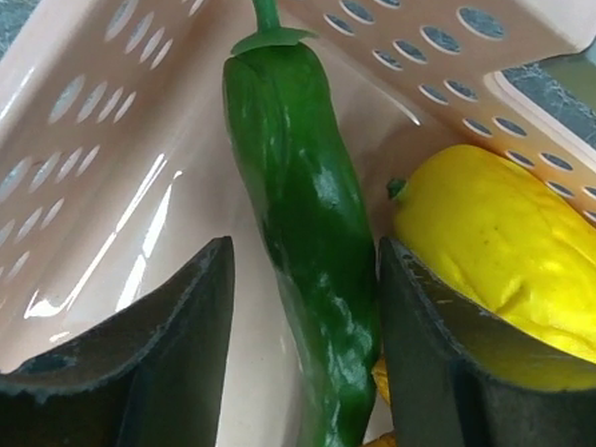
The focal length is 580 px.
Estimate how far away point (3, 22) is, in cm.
14.6
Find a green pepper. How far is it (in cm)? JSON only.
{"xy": [290, 152], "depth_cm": 12.3}
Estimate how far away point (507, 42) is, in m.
0.097
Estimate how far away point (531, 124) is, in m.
0.121
